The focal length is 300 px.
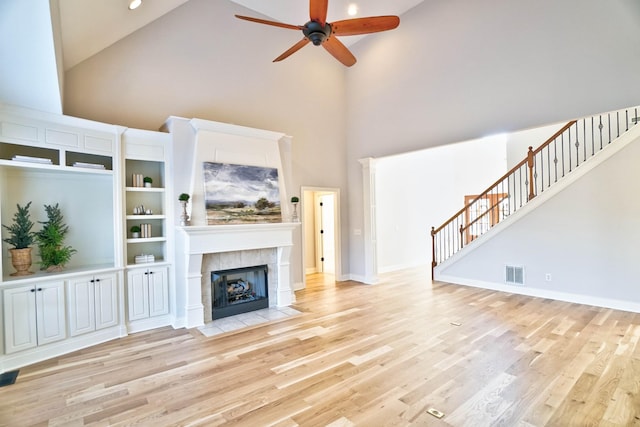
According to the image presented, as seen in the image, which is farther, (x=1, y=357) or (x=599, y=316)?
(x=599, y=316)

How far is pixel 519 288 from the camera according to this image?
5.74 m

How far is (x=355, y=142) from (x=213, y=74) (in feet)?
11.0

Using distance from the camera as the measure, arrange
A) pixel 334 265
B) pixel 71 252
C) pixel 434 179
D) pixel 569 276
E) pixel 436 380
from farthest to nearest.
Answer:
pixel 434 179 > pixel 334 265 > pixel 569 276 > pixel 71 252 > pixel 436 380

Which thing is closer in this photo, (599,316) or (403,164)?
(599,316)

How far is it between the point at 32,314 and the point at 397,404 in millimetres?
3989

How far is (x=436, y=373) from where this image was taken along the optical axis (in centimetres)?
298

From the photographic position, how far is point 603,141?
5.93m

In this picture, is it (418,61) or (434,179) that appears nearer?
(418,61)

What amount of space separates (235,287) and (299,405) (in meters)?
2.92

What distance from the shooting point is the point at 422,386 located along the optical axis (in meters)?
2.76

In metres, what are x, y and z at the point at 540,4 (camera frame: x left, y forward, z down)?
(-3.20, 4.37, -3.03)

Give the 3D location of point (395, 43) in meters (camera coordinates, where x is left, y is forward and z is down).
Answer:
(-1.57, 6.25, -3.53)

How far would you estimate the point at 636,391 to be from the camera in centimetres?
262

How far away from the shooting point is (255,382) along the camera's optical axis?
2887mm

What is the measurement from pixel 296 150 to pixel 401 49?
2.96 meters

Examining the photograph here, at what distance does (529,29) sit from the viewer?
14.7ft

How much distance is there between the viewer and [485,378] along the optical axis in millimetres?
2871

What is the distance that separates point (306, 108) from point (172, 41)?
278cm

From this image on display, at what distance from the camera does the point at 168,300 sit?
451cm

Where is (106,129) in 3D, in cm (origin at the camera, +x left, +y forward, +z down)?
(283, 399, -111)

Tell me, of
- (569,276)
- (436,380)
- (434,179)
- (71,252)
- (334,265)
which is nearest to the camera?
(436,380)

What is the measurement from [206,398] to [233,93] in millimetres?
4955
